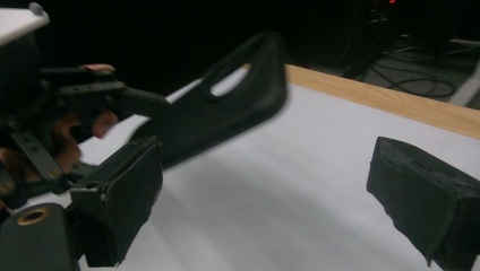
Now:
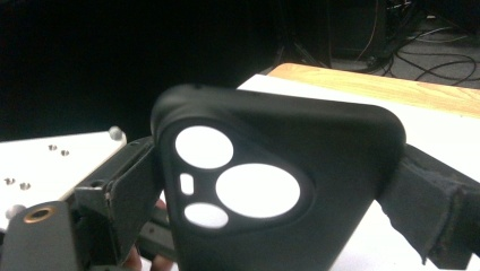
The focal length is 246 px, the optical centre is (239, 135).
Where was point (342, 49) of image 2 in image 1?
[321, 55]
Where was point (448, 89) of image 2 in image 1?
[387, 92]
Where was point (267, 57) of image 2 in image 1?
hidden
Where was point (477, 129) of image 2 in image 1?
[395, 123]
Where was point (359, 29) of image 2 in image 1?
[337, 38]
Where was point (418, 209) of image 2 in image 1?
on the gripper
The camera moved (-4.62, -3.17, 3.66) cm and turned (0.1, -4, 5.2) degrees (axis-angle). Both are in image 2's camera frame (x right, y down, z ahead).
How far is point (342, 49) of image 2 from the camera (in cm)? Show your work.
Same point in image 1: (321, 55)
Lens distortion: small
With the camera's turn undone = (321, 55) rotated by (-0.1, 4, -5.2) degrees = (333, 45)
Disparity in x = 333 - 342 = -9 px, too small to triangulate
Depth by eye ≈ 151.7 cm
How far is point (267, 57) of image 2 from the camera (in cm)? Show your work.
Same point in image 1: hidden, so can't triangulate
Depth by eye ≈ 155.3 cm
